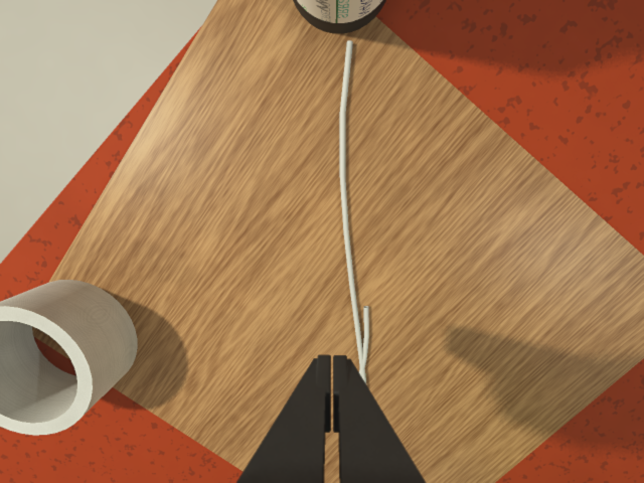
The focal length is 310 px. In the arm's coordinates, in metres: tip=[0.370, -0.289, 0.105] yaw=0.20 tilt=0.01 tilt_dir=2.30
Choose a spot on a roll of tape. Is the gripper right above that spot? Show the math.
Roll of tape: at (85, 339)
Going straight down, the gripper lands at: (332, 294)
Gap right in the picture: about -0.161 m
Gap up in the picture: about -0.016 m
Picture right, in the arm's axes = (cos(yaw), sin(yaw)) = (cos(0.20), sin(0.20)) = (0.980, 0.199)
Picture up, in the arm's axes = (-sin(yaw), cos(yaw)) = (-0.199, 0.980)
Move = gap right * picture right + gap up * picture up = -0.161 * (0.980, 0.199) + (-0.016) * (-0.199, 0.980) = (-0.155, -0.048) m
Target = tip + move = (0.370, -0.289) + (-0.155, -0.048) = (0.215, -0.337) m
Distance to move = sqrt((-0.155)^2 + (-0.048)^2) = 0.162 m
Lined up (within 0.02 m)? 0.162 >= 0.02, so no
